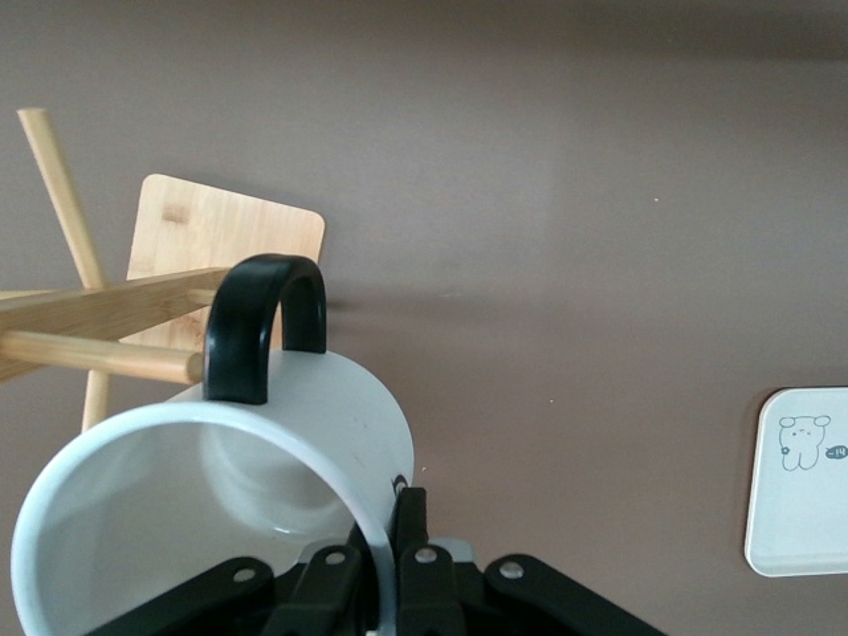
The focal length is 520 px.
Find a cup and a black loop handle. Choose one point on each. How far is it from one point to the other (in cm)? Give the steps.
Cup: at (263, 463), depth ≈ 20.0 cm
Black loop handle: at (266, 281), depth ≈ 13.6 cm
Difference in the image plane ≈ 6.9 cm
Depth difference = 20.0 - 13.6 = 6.4 cm
Total distance = √(difference in the image plane² + depth difference²) = √(6.9² + 6.4²) = 9.4 cm
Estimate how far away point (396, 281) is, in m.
0.486
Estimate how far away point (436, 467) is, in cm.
52.1
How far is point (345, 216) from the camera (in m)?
0.472
